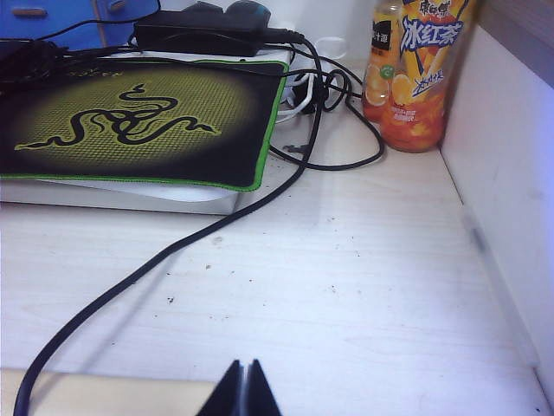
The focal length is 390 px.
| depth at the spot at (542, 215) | 24 centimetres. |
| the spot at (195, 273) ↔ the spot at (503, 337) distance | 21 centimetres. |
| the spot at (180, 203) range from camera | 32 centimetres. |
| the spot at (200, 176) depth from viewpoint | 28 centimetres. |
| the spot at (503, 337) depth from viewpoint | 25 centimetres. |
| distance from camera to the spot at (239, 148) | 31 centimetres. |
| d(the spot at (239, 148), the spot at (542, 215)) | 21 centimetres. |
